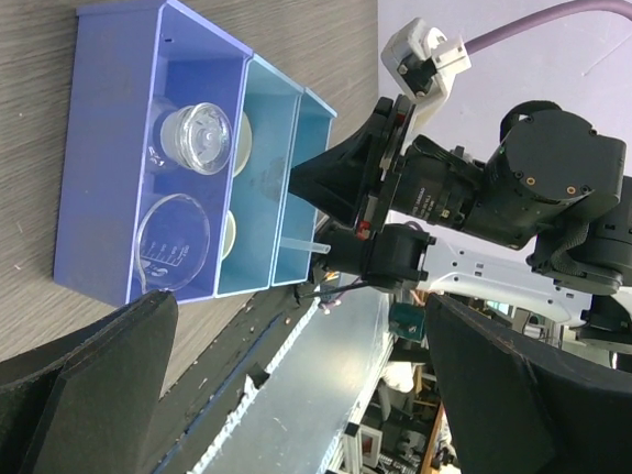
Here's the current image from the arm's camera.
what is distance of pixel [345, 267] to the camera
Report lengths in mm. The depth is 606 mm.
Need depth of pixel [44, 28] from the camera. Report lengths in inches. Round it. Approximately 9 in.
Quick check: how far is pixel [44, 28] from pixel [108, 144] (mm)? About 74 mm.
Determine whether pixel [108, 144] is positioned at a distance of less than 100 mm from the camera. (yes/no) No
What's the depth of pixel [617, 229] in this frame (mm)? Depth: 294 mm.
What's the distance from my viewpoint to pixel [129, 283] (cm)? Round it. Around 23 cm.
